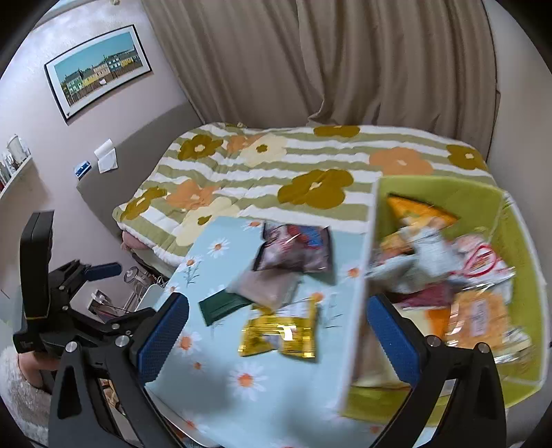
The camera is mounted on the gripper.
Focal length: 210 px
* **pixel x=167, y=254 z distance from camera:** 30 inches
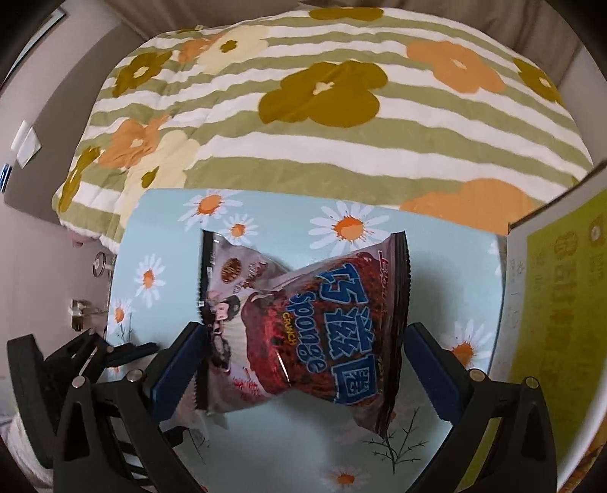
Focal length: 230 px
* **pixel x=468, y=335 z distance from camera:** 5 inches
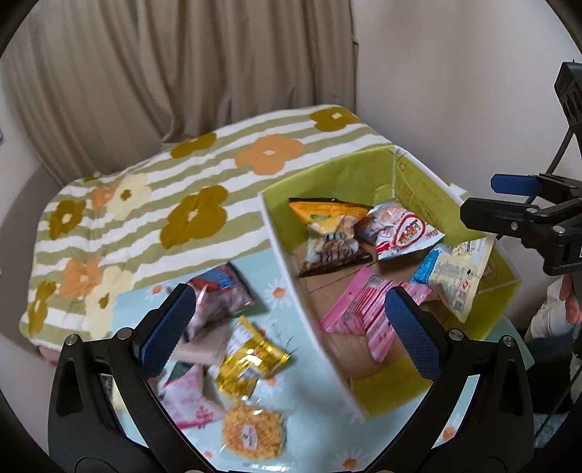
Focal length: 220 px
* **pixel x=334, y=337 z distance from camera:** 11 inches
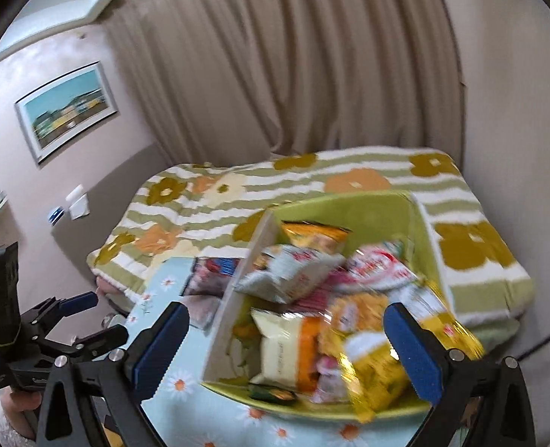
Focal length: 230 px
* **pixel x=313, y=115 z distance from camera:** 50 inches
